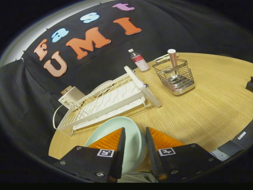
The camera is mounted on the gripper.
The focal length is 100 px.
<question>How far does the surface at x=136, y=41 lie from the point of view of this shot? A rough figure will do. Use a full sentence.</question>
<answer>The z-distance from the camera to the surface at x=136, y=41 is 66 centimetres.</answer>
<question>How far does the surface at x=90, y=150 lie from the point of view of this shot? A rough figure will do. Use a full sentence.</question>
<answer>The z-distance from the camera to the surface at x=90, y=150 is 7 centimetres.</answer>
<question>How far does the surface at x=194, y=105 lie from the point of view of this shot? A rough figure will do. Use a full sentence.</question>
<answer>The z-distance from the camera to the surface at x=194, y=105 is 17 centimetres.</answer>
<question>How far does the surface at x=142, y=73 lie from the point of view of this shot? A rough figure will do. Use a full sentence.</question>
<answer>The z-distance from the camera to the surface at x=142, y=73 is 51 centimetres.</answer>
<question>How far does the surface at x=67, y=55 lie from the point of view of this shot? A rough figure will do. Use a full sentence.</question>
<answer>The z-distance from the camera to the surface at x=67, y=55 is 69 centimetres.</answer>
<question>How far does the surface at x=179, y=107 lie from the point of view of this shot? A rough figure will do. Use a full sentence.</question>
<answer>The z-distance from the camera to the surface at x=179, y=107 is 19 centimetres.</answer>
